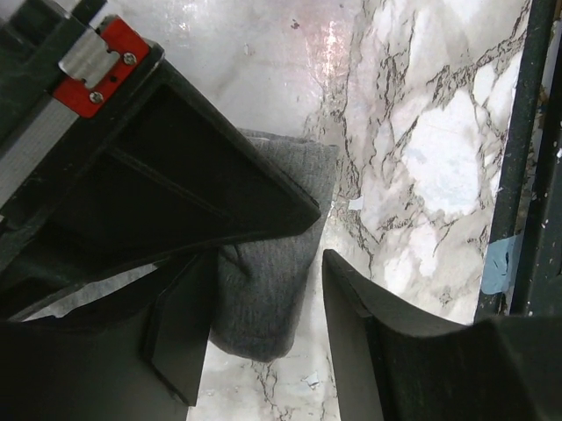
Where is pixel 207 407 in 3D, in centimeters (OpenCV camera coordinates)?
(-3.8, 9.7, 17.2)

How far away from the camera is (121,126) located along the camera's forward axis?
75mm

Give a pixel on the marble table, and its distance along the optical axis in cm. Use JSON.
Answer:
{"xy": [439, 175], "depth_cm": 16.3}

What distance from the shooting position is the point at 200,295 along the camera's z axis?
119 millimetres

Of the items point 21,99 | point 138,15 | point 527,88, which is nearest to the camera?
point 21,99

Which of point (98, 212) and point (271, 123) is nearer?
point (98, 212)

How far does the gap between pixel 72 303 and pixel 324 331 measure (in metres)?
0.117

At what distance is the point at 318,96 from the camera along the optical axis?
0.487ft

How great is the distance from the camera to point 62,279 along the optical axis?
0.305ft

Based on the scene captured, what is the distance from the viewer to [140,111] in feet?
0.275

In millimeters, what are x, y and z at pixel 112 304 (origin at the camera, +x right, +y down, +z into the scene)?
(-40, 21, 80)

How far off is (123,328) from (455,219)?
156mm

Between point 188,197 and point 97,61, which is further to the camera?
point 188,197

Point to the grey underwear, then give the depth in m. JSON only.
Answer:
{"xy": [268, 290], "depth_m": 0.133}

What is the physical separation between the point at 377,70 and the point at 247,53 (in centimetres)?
5.7

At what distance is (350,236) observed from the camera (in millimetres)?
164

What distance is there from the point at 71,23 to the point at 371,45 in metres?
0.121

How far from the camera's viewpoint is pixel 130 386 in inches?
2.79

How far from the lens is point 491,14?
0.151 m
